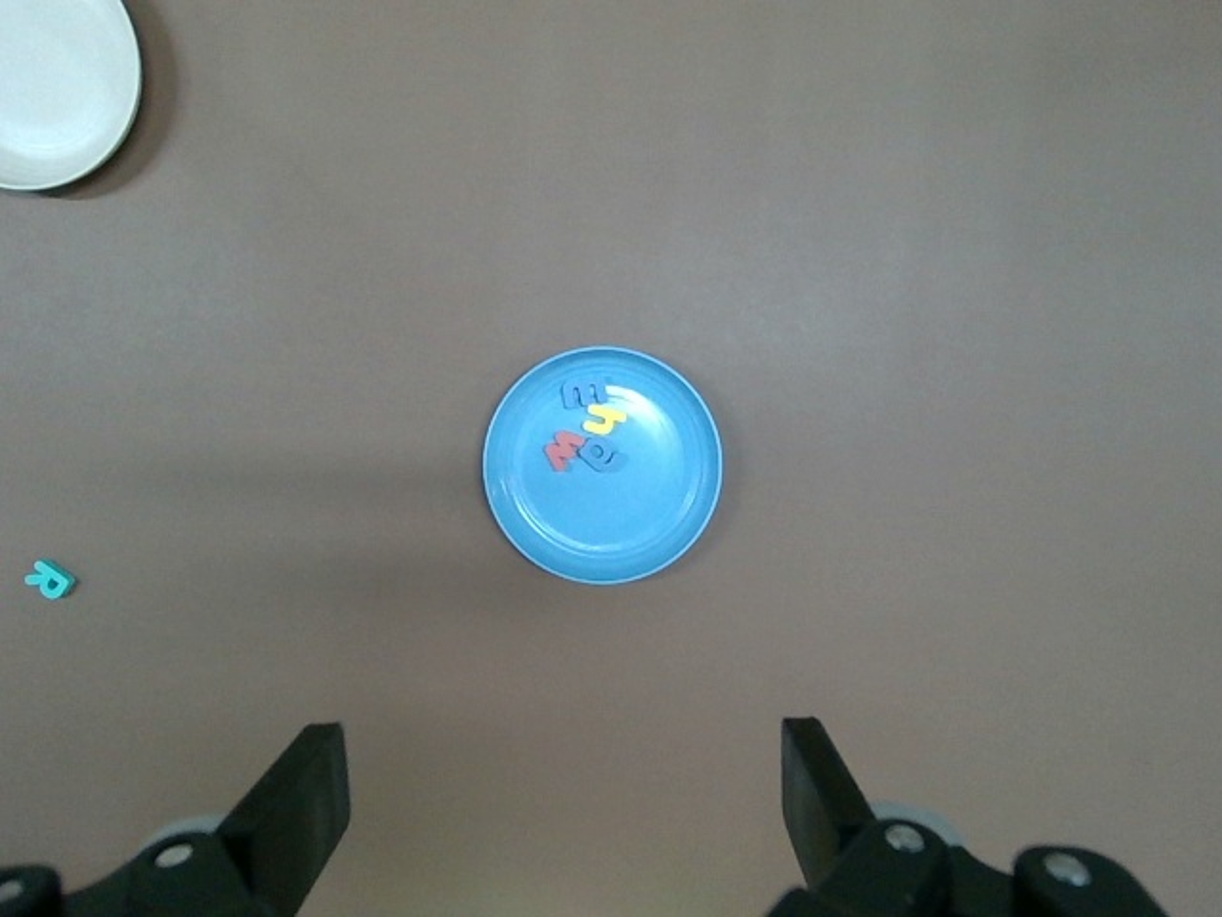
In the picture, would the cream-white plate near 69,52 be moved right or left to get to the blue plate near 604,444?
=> Right.
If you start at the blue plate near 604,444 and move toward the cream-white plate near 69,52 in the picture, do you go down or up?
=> Up.
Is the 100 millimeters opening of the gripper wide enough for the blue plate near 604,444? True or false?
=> False.
